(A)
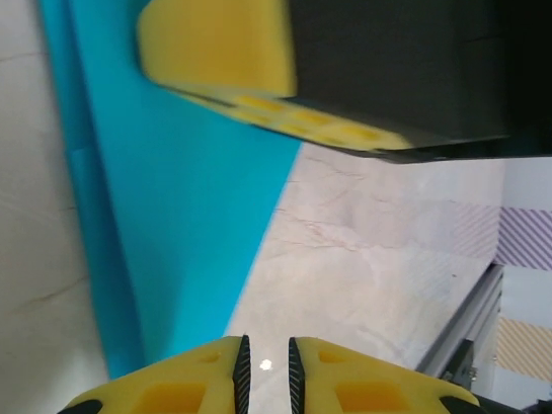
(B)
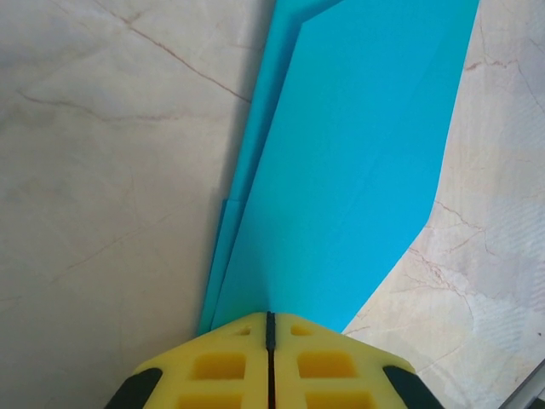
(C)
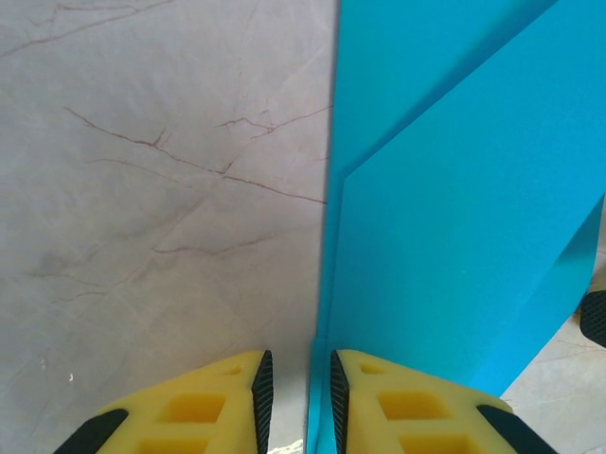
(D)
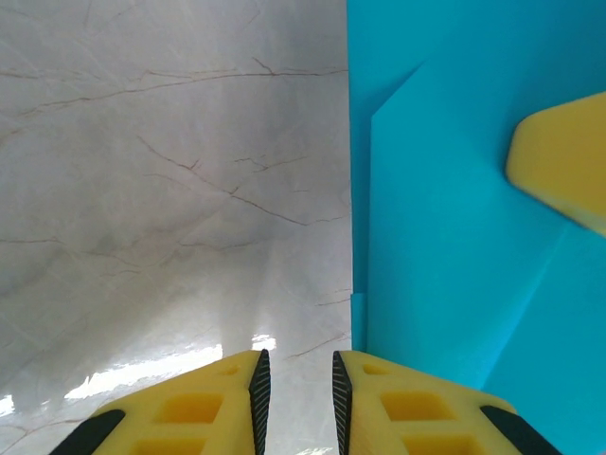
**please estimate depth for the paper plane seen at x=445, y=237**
89 millimeters

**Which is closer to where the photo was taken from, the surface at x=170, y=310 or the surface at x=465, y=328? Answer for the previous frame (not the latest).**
The surface at x=170, y=310

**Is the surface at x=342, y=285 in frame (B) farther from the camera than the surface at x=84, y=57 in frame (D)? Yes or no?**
Yes

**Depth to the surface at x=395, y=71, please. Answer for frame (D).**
86 millimeters

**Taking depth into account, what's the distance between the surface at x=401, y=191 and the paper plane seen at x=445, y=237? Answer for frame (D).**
16 millimeters

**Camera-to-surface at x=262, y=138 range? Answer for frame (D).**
118 millimeters

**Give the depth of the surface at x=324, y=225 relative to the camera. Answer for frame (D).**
137 millimeters

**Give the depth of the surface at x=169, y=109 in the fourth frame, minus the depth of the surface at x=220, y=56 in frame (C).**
27 millimeters

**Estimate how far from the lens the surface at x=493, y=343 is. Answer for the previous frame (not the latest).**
112 millimeters

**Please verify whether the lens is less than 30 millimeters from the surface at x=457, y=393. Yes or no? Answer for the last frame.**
No

